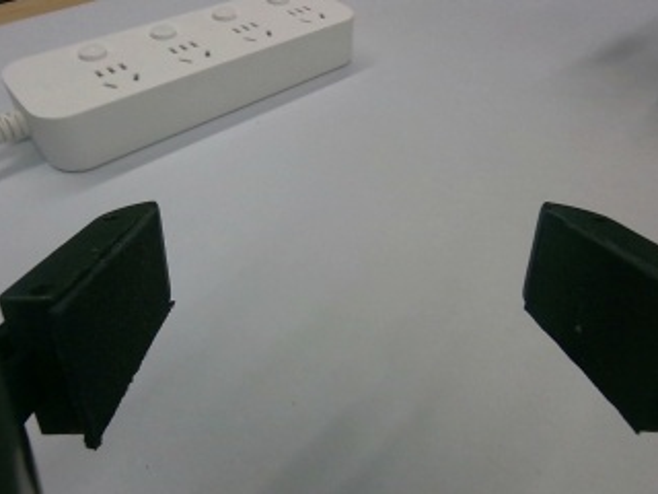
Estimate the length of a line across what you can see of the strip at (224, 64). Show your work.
True span ≈ 19.4 cm
Edge pixels: (26, 122), (353, 28)
Span in pixels = sqrt((353 - 26)^2 + (122 - 28)^2) = 340 px
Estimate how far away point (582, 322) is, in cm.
8.4
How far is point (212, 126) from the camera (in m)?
0.253
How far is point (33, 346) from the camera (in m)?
0.066
